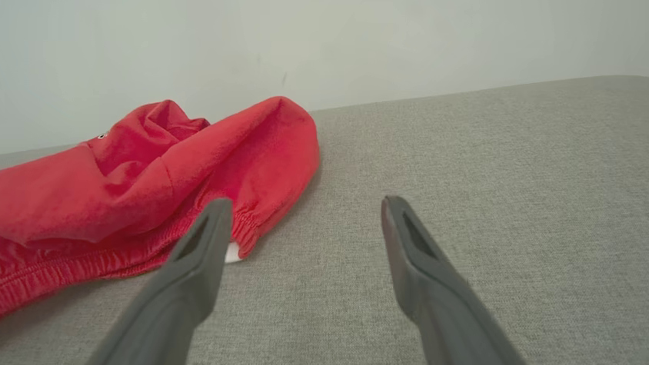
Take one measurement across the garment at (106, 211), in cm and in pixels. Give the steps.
Real size ~ 9.3 cm
Opposite edges: (85, 142), (127, 277)
Apparent size = sqrt((127 - 85)**2 + (277 - 142)**2) = 141 px
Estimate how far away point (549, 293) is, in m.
0.187
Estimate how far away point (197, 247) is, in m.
0.091
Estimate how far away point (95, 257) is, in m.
0.230
